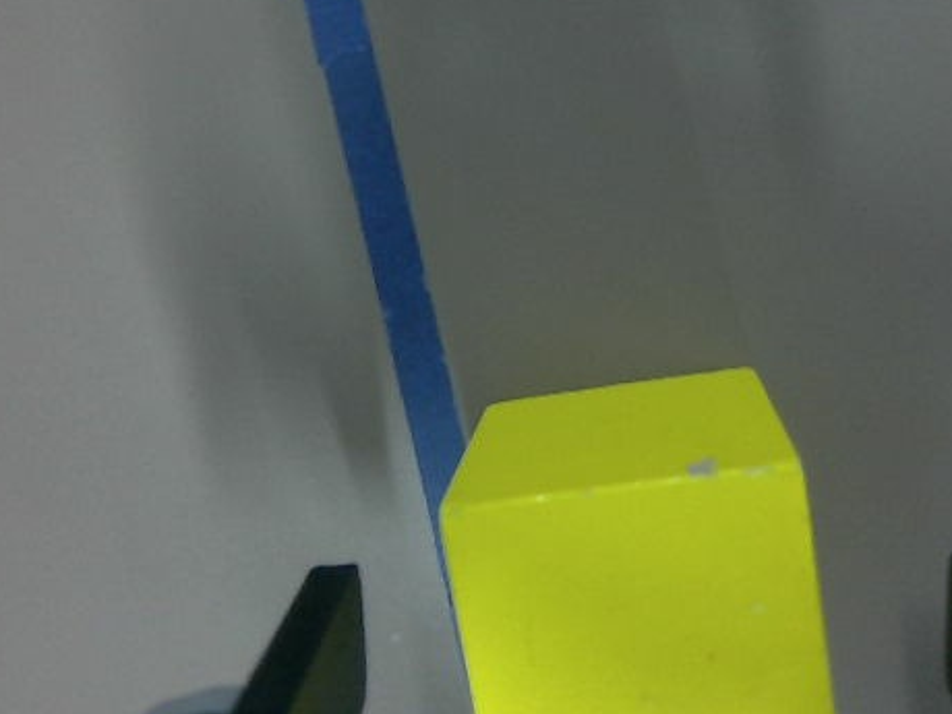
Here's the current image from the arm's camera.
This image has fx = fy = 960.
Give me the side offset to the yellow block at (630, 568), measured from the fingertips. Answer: left by 0.5 centimeters
